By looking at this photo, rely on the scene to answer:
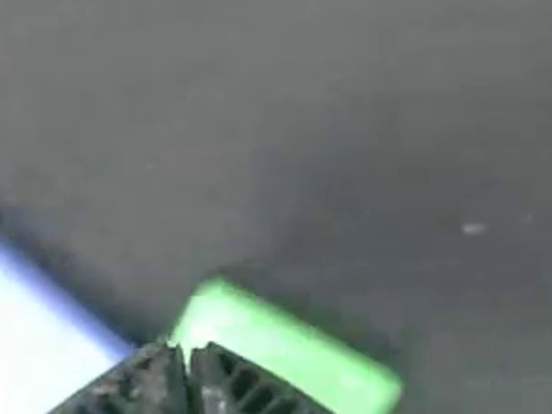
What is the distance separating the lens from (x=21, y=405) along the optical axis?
0.450 feet

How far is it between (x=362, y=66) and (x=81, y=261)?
0.188ft

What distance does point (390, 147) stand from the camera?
0.14m

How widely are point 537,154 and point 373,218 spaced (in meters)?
0.03

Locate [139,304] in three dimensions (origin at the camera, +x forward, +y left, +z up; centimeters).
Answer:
(14.5, 2.4, -1.7)

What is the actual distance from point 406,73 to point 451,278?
3.5cm

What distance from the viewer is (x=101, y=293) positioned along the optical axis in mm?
145

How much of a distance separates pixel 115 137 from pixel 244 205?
0.079 feet

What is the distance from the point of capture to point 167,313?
5.70 inches

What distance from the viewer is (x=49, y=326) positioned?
0.14m

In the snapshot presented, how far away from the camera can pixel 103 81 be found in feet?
0.46

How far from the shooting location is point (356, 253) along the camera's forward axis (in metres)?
0.14

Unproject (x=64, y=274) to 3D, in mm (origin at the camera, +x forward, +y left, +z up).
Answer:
(144, 36, -12)

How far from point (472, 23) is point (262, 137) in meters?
0.04

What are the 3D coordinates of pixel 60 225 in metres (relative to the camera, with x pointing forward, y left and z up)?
(0.143, 0.037, -0.003)

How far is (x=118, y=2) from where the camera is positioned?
139mm

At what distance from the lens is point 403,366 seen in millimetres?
146

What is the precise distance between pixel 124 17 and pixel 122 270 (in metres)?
0.04
